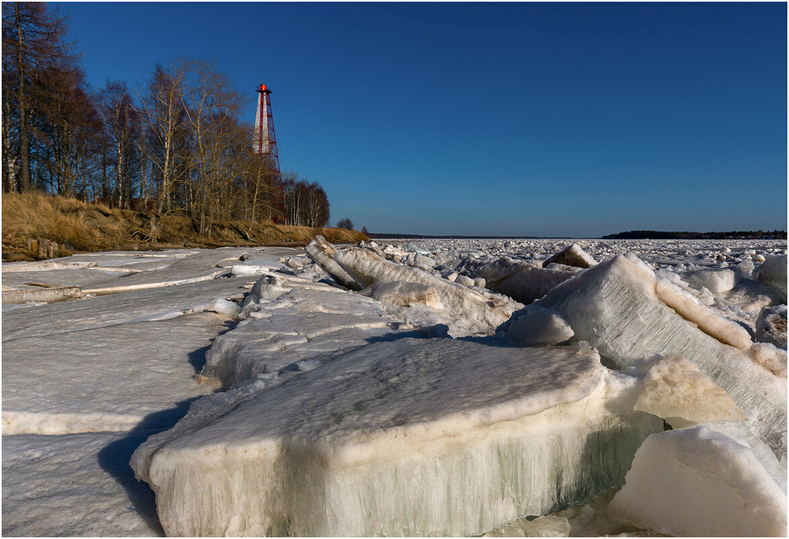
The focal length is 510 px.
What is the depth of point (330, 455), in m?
1.689
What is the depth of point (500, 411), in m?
1.836
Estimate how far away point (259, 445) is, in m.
1.810
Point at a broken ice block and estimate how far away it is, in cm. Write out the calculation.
Pixel: (395, 445)
Opposite edges: (139, 472), (656, 417)
Span in pixels = sqrt((656 - 139)^2 + (472 - 417)^2) = 520 px
True span: about 190.0 cm
Distance from the camera = focal length * true span / span in pixels = 510 * 190.0 / 520 = 186.3 cm
